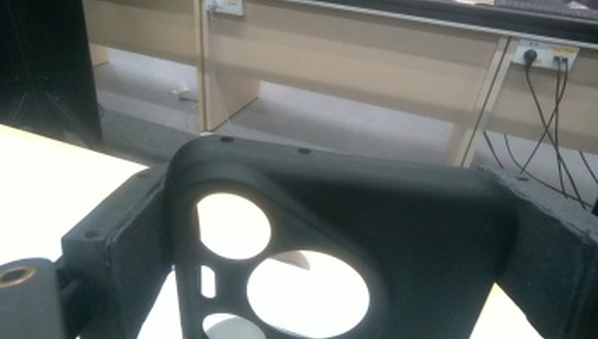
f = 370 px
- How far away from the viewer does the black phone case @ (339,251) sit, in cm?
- I'd say 8.4 cm.
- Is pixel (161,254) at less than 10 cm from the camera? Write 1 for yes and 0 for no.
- 1
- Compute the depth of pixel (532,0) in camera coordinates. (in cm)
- Close to 138.5 cm.
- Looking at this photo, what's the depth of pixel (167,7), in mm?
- That's 1545 mm.
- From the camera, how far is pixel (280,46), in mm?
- 1501 mm from the camera.
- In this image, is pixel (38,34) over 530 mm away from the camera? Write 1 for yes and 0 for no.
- 1
